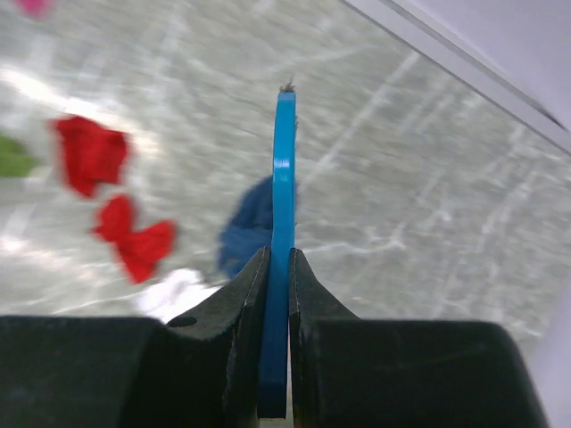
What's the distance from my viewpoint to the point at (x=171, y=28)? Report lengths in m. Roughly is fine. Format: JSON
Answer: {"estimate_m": 0.32}
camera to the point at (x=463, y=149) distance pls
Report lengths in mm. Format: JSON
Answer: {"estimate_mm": 402}
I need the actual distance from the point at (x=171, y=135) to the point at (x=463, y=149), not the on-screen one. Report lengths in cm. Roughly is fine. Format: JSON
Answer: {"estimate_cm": 32}
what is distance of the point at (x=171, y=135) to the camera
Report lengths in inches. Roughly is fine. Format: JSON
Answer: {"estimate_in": 13}
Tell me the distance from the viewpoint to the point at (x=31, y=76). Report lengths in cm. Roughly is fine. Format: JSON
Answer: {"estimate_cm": 30}
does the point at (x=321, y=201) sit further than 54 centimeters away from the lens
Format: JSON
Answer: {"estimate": false}
